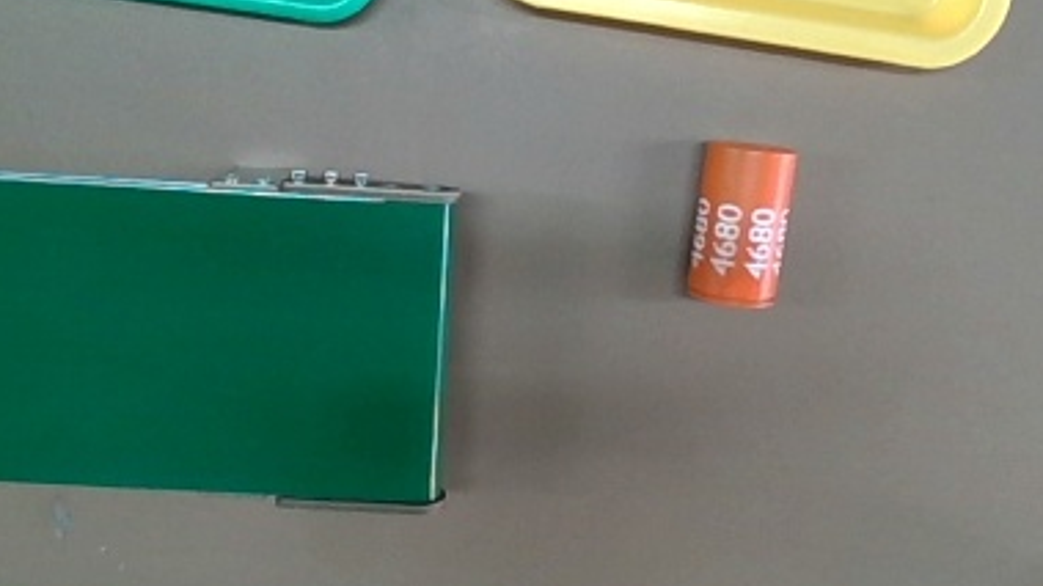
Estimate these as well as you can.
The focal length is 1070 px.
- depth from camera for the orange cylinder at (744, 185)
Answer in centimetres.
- 53.2 centimetres.
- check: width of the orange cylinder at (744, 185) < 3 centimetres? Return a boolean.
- False
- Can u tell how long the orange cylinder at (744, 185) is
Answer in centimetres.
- 8.1 centimetres.
